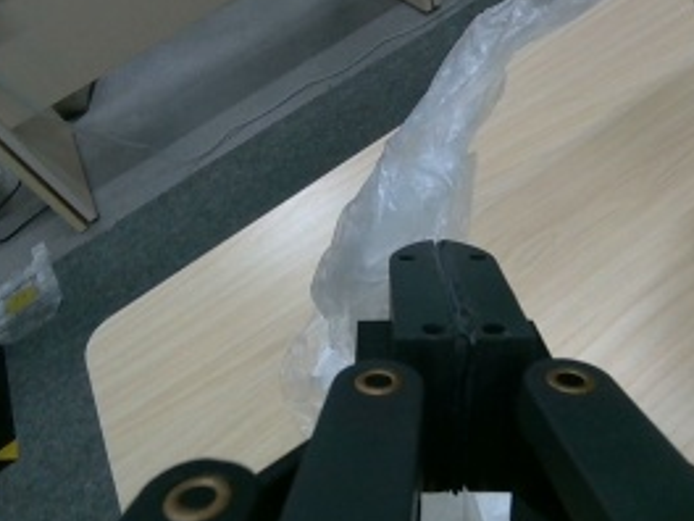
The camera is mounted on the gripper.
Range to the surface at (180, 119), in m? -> Depth: 1.820 m.
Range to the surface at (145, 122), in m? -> Depth: 1.875 m.
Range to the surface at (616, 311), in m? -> Depth: 0.300 m.
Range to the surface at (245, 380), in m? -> Depth: 0.359 m.
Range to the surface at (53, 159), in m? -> Depth: 1.634 m.
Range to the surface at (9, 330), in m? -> Depth: 1.488 m.
